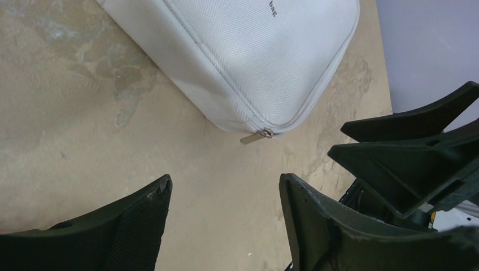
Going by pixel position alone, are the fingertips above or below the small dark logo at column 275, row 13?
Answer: In the photo, the fingertips are below the small dark logo at column 275, row 13.
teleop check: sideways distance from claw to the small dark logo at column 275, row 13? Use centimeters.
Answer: That's 3.8 cm right.
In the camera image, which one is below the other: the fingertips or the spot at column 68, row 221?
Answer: In the camera image, the spot at column 68, row 221 is below the fingertips.
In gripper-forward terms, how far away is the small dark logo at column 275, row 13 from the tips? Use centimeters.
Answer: 16.0 cm.
